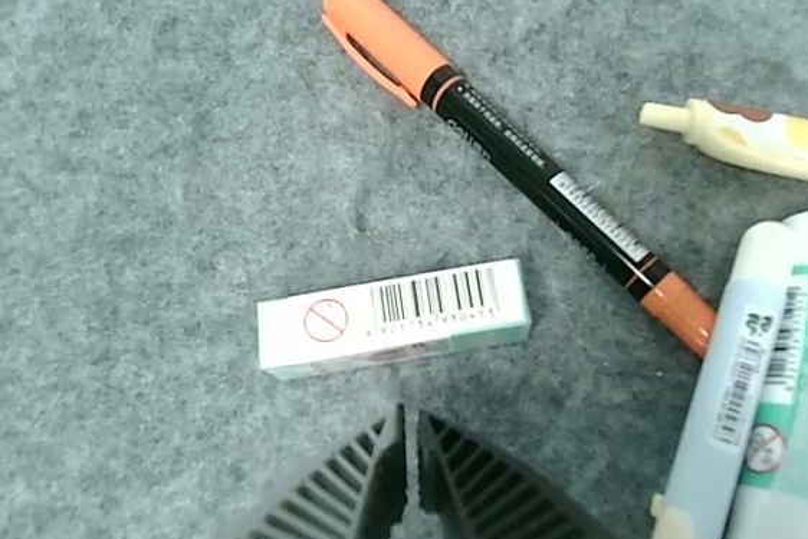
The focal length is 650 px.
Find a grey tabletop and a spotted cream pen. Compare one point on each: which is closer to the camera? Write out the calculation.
Grey tabletop: at (130, 147), depth ~ 17.2 cm
Spotted cream pen: at (769, 135), depth ~ 15.1 cm
Depths: 15.1 < 17.2
Answer: spotted cream pen
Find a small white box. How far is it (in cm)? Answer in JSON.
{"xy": [393, 316], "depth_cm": 14.1}
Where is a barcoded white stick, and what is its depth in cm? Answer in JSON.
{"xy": [731, 390], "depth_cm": 13.1}
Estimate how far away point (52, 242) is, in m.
0.167
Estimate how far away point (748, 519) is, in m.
0.129
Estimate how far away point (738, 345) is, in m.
0.132
